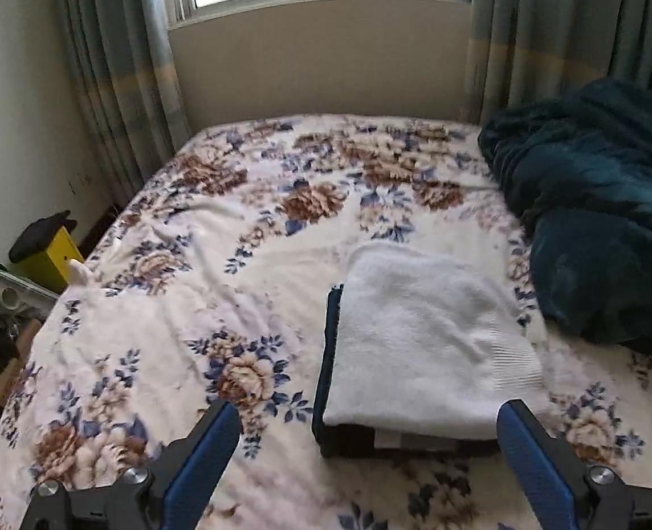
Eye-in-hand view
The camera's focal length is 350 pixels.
Operator: What distance is the folded white knit garment at column 428, row 342 from the camera at, in metres?
Robot: The range from the camera to the folded white knit garment at column 428, row 342 is 0.430 m.
Operator: Give a pixel on a flowered bedspread, and its distance along the optical axis in metres.
Robot: column 182, row 280, 0.676 m
Operator: How far off is the crumpled dark teal blanket from whoever took this picture, in metres?
Robot: Along the camera's viewing axis, the crumpled dark teal blanket is 0.406 m out.
